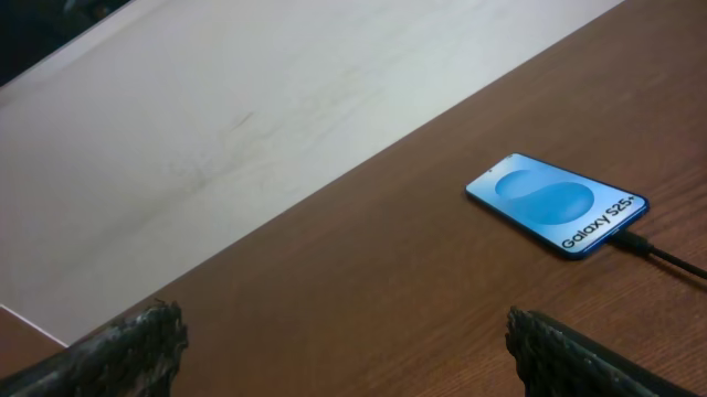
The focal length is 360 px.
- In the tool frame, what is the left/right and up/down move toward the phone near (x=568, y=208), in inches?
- Right 7.3 in, then down 2.8 in
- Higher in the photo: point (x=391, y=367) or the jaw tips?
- The jaw tips
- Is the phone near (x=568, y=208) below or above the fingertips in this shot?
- Above
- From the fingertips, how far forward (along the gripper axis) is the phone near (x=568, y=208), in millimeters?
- 202 mm
